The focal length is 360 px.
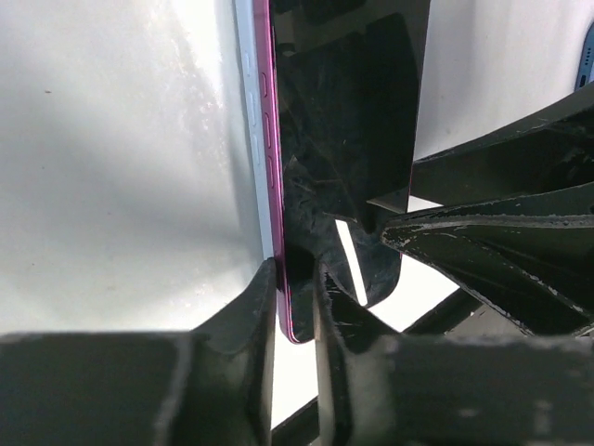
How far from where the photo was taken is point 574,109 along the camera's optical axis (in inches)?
5.37

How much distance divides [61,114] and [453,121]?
0.576 ft

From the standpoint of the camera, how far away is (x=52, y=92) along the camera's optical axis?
97 mm

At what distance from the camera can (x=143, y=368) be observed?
0.105 ft

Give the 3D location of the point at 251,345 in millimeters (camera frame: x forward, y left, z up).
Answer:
(68, 9, -22)

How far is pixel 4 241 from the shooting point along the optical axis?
106 mm

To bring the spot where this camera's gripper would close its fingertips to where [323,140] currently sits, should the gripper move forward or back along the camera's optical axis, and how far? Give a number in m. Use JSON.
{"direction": "back", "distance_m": 0.018}

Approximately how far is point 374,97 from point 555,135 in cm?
7.4

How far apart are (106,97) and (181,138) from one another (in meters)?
0.025

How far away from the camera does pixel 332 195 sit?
0.473 ft

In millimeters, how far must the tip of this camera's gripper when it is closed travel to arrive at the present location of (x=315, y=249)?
11

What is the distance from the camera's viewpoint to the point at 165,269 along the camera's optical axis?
5.44 inches

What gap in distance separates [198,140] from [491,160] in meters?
0.123

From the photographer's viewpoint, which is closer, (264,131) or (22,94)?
(22,94)

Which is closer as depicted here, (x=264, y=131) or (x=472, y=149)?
(x=264, y=131)

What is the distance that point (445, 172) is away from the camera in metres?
0.170

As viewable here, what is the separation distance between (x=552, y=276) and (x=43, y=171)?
0.558 feet

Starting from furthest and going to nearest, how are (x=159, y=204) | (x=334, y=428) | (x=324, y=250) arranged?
(x=324, y=250)
(x=159, y=204)
(x=334, y=428)

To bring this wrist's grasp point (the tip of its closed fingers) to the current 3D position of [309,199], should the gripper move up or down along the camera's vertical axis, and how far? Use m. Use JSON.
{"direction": "up", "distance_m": 0.028}

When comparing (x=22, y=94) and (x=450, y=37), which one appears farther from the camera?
(x=450, y=37)

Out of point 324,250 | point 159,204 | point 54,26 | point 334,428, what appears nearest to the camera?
point 334,428

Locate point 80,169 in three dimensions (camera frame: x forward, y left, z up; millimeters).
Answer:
(109, 66, 17)

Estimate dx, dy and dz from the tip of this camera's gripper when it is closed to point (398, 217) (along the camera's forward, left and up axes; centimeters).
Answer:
(0.1, -4.3, 2.1)

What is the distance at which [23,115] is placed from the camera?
9.6 centimetres

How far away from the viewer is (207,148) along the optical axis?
0.127 metres

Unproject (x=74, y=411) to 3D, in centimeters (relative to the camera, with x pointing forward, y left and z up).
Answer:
(3.0, 1.9, -1.5)

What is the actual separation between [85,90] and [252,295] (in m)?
0.075
